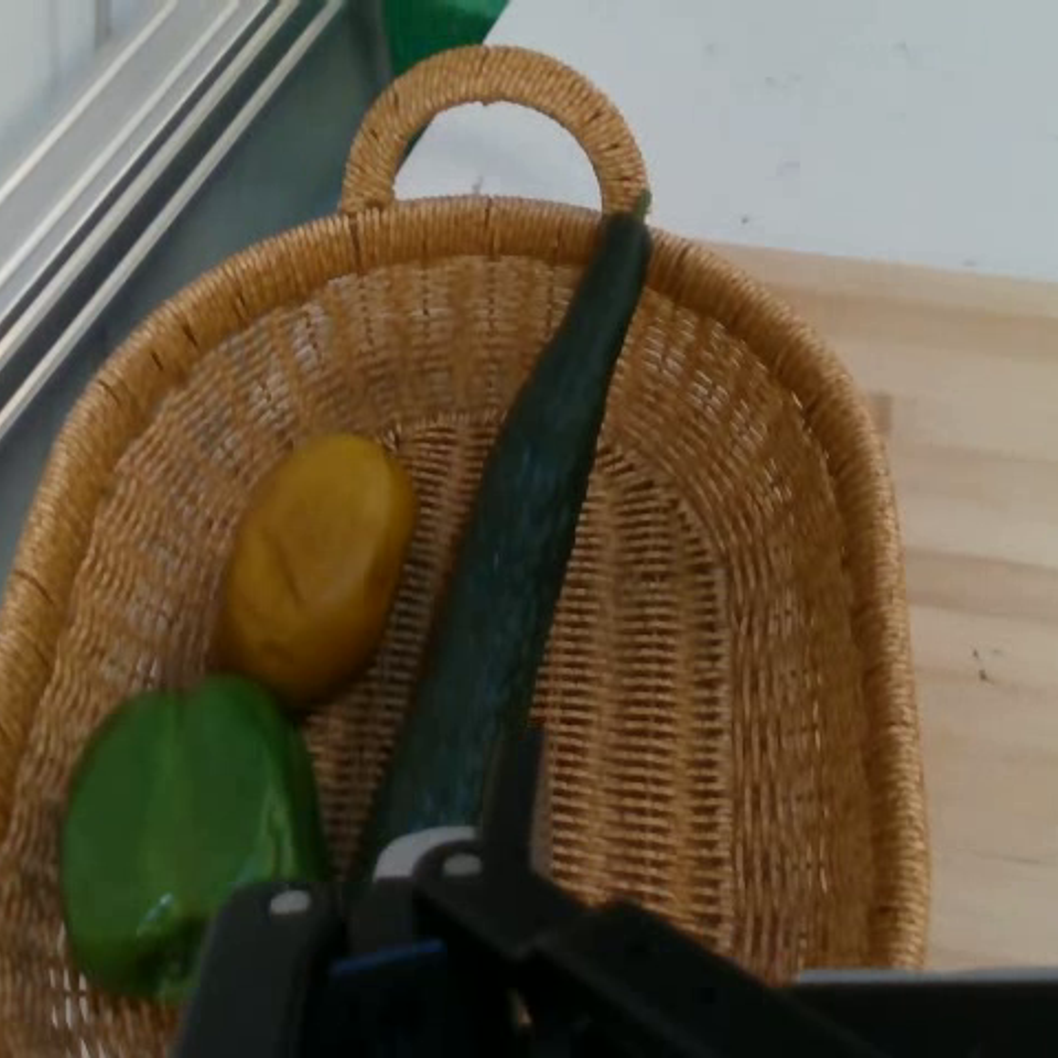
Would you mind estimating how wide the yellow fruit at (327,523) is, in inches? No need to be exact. 2
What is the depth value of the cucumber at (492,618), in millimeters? 403
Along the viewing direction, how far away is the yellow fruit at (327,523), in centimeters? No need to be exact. 42
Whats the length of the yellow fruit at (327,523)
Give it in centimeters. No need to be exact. 9
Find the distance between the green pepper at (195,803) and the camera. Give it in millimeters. 364
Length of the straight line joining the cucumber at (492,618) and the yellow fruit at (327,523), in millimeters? 62
